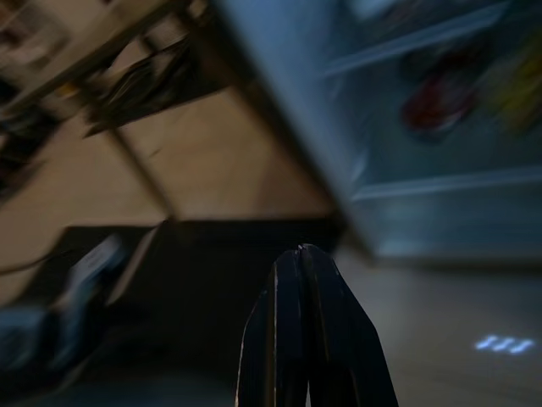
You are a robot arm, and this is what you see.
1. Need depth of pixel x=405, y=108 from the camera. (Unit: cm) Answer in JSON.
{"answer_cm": 62.8}
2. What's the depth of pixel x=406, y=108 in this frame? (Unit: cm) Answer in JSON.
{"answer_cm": 62.7}
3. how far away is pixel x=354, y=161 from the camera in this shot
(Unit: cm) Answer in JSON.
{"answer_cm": 64.5}
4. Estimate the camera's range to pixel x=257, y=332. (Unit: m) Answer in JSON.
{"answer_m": 0.073}
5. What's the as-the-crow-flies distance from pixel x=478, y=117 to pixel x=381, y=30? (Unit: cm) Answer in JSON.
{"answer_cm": 21.6}
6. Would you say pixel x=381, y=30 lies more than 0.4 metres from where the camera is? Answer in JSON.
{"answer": true}
